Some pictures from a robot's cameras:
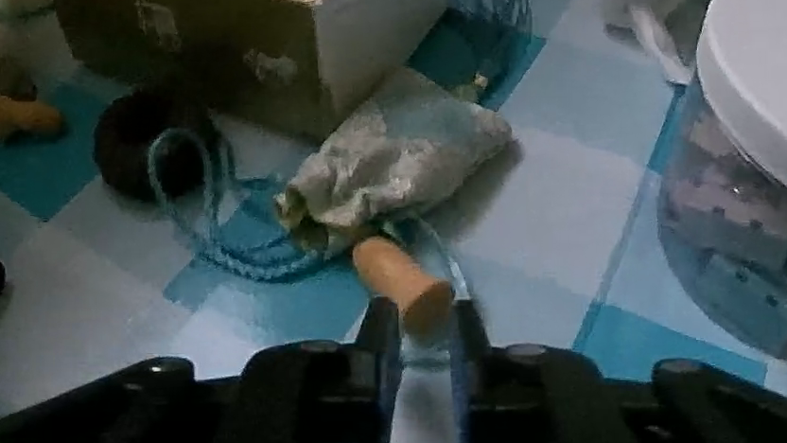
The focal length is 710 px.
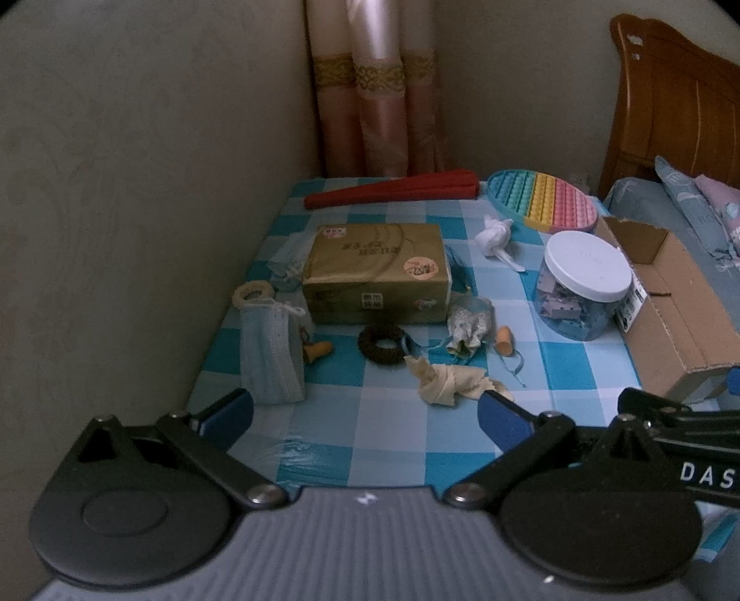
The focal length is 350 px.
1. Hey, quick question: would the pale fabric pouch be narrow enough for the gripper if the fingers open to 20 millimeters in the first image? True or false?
False
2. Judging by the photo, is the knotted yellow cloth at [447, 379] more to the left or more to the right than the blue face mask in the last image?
Right
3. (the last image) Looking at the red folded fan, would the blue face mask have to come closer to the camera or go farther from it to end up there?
Farther
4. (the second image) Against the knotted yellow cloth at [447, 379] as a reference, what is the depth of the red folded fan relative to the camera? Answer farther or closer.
Farther
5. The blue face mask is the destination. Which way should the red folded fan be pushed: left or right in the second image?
Left
